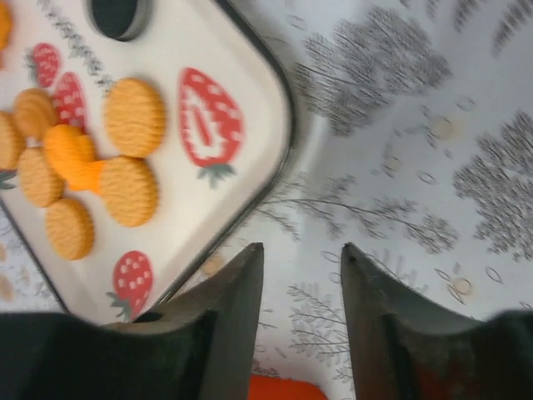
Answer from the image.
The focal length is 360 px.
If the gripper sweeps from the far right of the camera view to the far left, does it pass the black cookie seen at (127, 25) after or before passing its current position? after
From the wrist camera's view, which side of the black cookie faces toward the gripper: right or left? right
